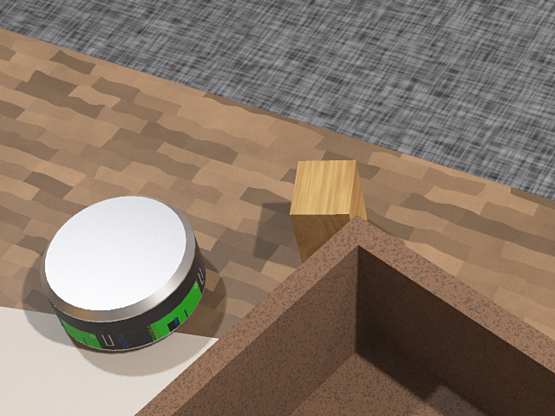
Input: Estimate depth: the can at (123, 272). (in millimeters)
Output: 664 millimetres.
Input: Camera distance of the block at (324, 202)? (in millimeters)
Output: 655 millimetres.
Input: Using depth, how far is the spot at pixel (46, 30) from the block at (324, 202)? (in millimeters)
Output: 1436 millimetres.
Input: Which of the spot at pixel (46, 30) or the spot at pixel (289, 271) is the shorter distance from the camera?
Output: The spot at pixel (289, 271).
